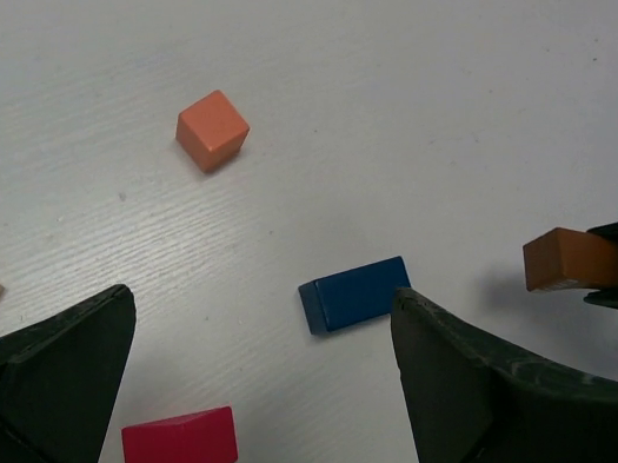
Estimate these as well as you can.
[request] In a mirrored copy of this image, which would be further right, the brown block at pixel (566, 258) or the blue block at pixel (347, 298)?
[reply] the blue block
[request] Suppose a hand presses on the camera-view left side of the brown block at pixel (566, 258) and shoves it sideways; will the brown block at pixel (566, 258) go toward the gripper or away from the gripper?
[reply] away from the gripper
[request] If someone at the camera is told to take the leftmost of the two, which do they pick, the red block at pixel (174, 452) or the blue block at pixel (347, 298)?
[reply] the red block
